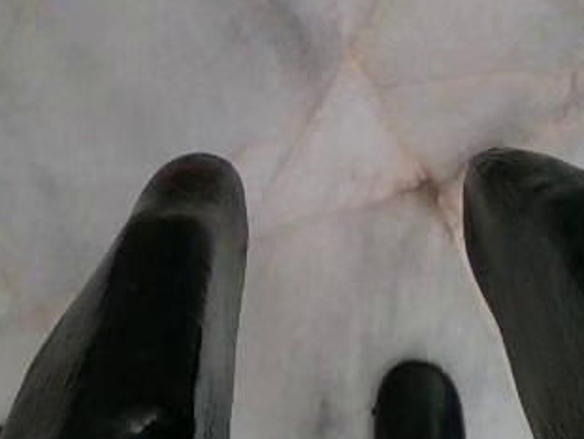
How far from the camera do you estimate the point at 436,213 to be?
68.8cm

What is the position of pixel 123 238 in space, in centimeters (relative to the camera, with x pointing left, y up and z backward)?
(1.7, -0.2, -7.7)

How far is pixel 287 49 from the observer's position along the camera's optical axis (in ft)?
2.380

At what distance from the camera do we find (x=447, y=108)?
2.295ft

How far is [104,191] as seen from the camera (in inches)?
28.59

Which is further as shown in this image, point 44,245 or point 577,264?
point 44,245

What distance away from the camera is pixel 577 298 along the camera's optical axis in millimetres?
70

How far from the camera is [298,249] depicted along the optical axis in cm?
69.7

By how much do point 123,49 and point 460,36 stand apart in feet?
1.089

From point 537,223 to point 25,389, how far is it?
51 mm

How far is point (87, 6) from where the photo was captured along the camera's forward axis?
75.9 centimetres

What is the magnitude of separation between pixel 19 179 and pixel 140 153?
0.404 feet

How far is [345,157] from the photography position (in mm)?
704

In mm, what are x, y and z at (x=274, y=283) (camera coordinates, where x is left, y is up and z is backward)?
(17, -56, -696)

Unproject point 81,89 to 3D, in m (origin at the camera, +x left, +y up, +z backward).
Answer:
(0.211, 0.130, -0.745)

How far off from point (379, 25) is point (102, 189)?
0.310 meters

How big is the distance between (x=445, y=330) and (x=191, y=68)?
34.0 centimetres

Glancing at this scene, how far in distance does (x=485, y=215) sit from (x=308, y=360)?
601mm

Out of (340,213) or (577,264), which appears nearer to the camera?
(577,264)

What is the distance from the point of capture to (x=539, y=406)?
87 mm
